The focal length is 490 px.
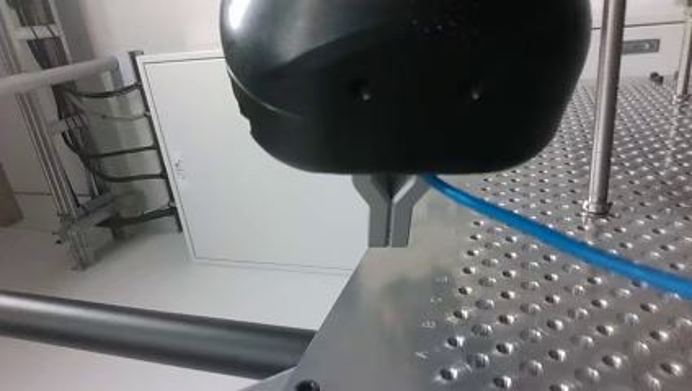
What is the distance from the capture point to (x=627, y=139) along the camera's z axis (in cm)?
44.8

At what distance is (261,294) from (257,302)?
46 millimetres

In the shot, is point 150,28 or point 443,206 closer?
point 443,206

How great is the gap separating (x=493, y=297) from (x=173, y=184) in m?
1.573

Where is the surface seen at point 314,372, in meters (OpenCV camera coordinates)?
(-0.015, 0.066, 0.203)

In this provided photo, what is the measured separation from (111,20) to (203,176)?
2.163 feet

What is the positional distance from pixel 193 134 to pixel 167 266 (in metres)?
0.507

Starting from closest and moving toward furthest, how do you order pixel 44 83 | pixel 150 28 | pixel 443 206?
1. pixel 443 206
2. pixel 44 83
3. pixel 150 28

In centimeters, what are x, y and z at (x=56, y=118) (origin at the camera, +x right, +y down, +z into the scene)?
(-103.9, -32.7, 175.1)

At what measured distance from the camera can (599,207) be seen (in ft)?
1.025

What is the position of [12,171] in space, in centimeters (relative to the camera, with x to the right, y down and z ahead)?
(-151.5, -17.5, 221.8)

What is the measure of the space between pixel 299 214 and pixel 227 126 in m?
0.343

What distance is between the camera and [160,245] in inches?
75.54

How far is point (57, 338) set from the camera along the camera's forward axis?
0.313m

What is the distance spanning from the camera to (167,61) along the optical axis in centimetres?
145.8

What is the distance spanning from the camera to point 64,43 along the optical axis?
1710mm

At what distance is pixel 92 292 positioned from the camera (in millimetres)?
1644

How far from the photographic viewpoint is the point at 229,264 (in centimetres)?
172.2

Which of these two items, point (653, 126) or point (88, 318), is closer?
point (88, 318)

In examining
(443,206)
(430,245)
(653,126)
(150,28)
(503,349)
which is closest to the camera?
(503,349)

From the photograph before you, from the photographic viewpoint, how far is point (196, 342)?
28.1 cm

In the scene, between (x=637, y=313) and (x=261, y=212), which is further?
(x=261, y=212)

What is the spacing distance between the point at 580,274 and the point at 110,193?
1995mm
